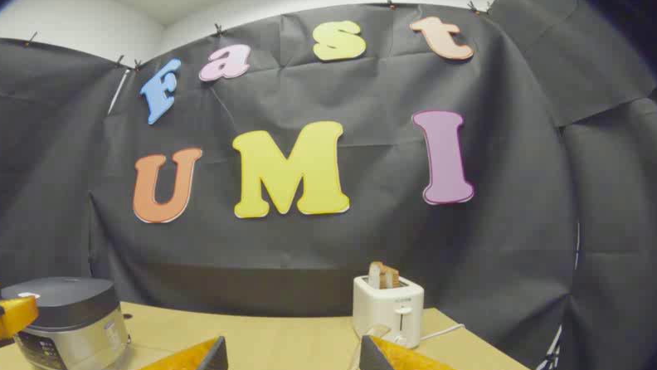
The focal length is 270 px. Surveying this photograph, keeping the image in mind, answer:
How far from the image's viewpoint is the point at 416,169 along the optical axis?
734 mm

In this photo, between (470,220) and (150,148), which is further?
(150,148)

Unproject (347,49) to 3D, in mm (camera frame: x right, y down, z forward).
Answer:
(90, -593, 926)

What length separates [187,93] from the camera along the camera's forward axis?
3.381 ft

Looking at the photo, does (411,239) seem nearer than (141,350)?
No

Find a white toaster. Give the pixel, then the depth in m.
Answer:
(390,308), 0.457 m

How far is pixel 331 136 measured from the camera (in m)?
0.813

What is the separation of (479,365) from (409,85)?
869 mm

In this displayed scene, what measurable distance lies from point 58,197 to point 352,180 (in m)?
1.157

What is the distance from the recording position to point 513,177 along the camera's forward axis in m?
0.687

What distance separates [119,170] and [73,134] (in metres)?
0.345

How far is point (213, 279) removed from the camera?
0.749m

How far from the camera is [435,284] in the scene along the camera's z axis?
69.4 centimetres

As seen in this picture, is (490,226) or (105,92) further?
(105,92)

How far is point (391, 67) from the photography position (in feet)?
2.817

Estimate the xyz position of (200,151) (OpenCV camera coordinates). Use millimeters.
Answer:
(-451, -157, 911)

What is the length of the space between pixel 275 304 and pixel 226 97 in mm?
857

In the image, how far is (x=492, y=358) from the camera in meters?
0.352
